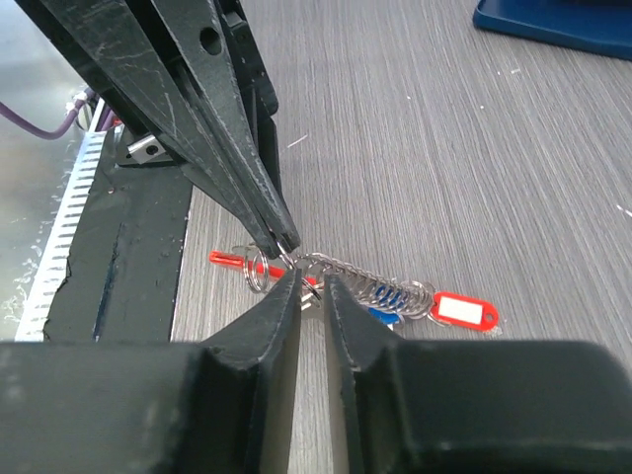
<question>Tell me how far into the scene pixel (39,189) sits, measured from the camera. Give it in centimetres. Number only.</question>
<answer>37.7</answer>
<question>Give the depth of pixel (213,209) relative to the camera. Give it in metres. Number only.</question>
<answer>0.349</answer>
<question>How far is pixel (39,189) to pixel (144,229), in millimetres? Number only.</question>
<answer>130</answer>
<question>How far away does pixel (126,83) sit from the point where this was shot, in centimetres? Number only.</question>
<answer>13.3</answer>
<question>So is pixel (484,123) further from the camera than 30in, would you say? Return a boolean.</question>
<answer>False</answer>
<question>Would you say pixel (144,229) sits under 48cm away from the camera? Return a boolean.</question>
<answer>True</answer>
